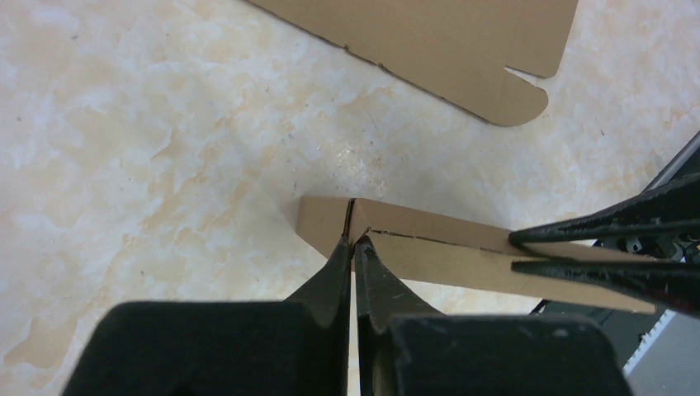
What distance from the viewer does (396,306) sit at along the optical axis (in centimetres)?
8.1

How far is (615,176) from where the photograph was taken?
1.262ft

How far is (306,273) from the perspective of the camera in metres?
0.278

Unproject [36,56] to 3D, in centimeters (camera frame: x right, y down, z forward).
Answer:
(-20.8, -9.2, 23.0)

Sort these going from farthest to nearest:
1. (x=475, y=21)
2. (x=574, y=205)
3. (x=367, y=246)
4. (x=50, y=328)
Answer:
1. (x=574, y=205)
2. (x=475, y=21)
3. (x=50, y=328)
4. (x=367, y=246)

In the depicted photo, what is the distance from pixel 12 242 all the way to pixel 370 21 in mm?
299

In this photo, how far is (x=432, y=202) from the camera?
1.032 ft

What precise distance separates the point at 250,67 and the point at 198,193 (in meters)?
0.103

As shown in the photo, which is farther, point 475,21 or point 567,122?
point 567,122

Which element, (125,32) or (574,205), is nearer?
(125,32)

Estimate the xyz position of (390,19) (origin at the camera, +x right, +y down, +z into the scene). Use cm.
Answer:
(3.0, -15.5, 30.7)

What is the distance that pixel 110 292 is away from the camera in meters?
0.237

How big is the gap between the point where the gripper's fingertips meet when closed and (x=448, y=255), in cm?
4.0

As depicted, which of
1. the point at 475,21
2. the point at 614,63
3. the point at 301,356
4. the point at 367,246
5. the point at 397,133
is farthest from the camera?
the point at 614,63

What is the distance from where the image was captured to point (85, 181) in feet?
0.772

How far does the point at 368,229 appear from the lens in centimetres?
14.4

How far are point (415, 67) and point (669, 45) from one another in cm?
34.7

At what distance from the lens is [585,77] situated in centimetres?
37.7

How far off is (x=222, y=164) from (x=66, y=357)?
0.160m

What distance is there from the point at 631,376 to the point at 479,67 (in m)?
0.360

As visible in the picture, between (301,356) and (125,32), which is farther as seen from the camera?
(125,32)

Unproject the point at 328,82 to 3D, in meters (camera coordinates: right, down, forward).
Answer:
(-0.023, -0.094, 0.290)

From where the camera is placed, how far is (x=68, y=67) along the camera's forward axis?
235mm

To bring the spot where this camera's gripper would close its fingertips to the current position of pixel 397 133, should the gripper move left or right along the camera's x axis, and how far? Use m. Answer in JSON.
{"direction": "right", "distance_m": 0.036}

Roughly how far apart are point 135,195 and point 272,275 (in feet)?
0.363

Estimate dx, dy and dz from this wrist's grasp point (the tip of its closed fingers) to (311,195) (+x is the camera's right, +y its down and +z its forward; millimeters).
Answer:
(-34, -21, 129)

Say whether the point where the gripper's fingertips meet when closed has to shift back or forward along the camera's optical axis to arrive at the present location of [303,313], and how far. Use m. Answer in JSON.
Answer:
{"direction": "back", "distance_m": 0.114}
